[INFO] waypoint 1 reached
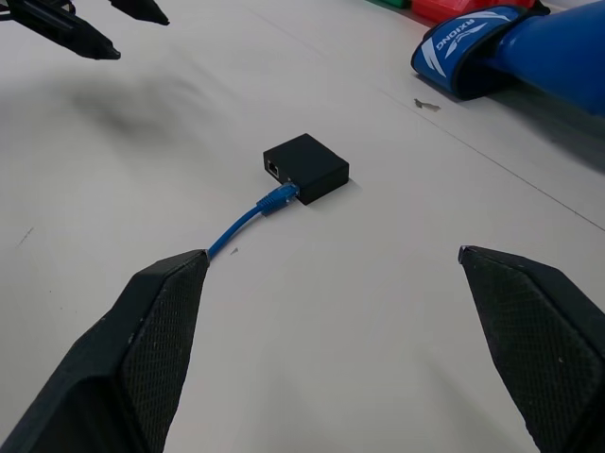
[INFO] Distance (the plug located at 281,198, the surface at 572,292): 8.4 in
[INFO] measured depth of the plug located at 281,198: 10.7 in
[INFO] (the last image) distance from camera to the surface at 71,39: 11.1 in
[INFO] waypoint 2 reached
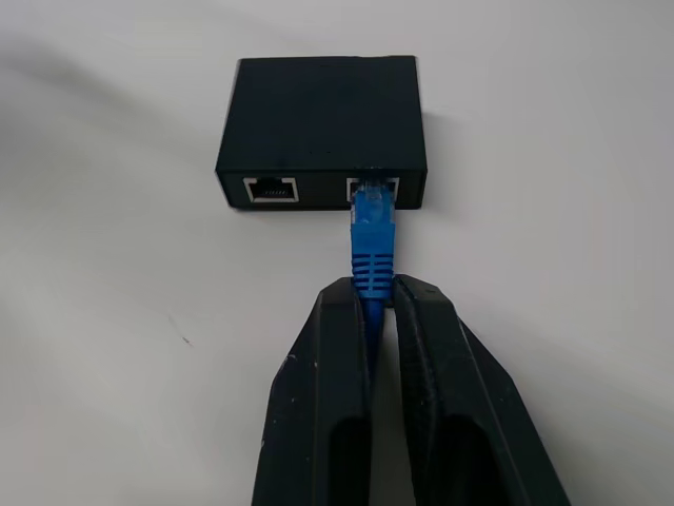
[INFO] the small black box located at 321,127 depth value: 4.5 in
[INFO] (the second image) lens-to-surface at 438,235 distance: 4.8 in
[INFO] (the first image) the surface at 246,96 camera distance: 15.6 in
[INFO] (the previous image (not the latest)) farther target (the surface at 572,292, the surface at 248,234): The surface at 248,234
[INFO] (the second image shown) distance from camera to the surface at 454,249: 4.7 in
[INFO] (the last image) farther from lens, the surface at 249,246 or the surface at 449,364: The surface at 249,246
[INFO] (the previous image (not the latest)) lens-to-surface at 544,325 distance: 2.7 in
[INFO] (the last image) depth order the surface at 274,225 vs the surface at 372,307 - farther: The surface at 274,225
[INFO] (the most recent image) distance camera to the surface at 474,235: 4.8 in
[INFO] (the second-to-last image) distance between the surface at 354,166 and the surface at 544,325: 10.3 in
